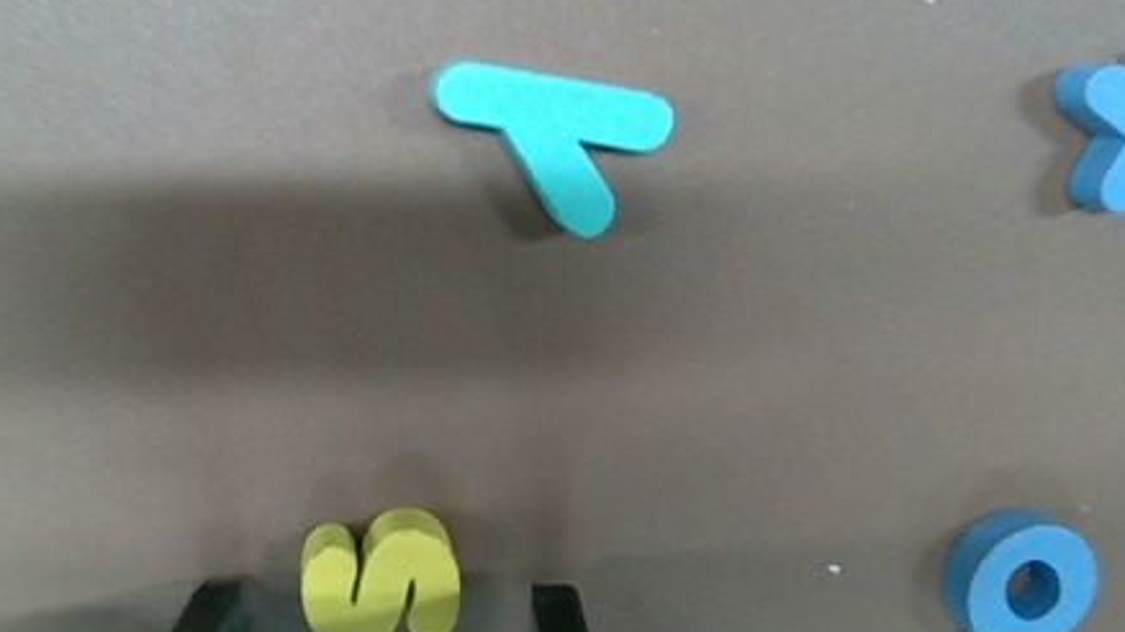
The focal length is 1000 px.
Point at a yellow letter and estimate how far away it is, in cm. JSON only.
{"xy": [350, 605], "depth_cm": 15.0}
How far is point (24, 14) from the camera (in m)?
0.134
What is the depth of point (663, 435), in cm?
16.0
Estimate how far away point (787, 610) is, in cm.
17.0
